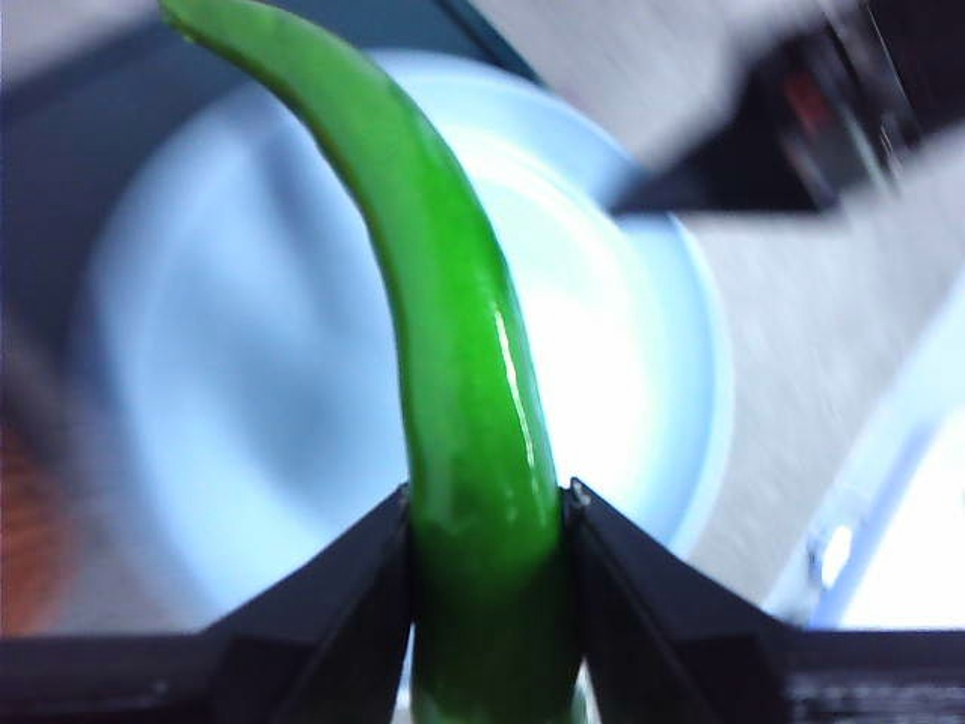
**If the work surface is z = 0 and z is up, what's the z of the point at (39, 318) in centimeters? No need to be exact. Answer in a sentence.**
Its height is 0 cm.

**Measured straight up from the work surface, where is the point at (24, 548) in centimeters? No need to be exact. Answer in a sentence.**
It's 3 cm up.

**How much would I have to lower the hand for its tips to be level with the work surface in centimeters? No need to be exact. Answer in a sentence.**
The drop is 18 cm.

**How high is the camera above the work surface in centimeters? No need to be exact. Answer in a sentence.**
It's 31 cm up.

